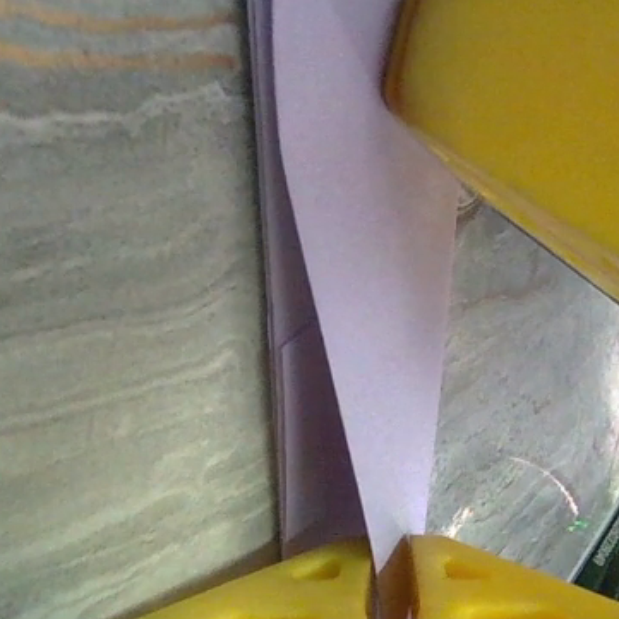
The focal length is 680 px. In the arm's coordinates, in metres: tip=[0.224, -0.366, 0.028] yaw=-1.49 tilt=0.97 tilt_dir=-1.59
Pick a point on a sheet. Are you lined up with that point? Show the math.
Sheet: at (364, 268)
Where the gripper would land if lowered vertically: (328, 538)
Gap right in the picture ≈ 0.008 m
Gap up in the picture ≈ 0.040 m
Picture right, in the arm's axes = (cos(yaw), sin(yaw)) = (cos(-1.49), sin(-1.49)) = (0.081, -0.997)
Picture up, in the arm's axes = (-sin(yaw), cos(yaw)) = (0.997, 0.081)
Move = gap right * picture right + gap up * picture up = 0.008 * (0.081, -0.997) + 0.040 * (0.997, 0.081) = (0.041, -0.005) m
Goal = tip + move = (0.224, -0.366) + (0.041, -0.005) = (0.265, -0.371) m
Length of the move = sqrt(0.041^2 + (-0.005)^2) = 0.041 m
Lined up (within 0.02 m)? 0.041 >= 0.02, so no
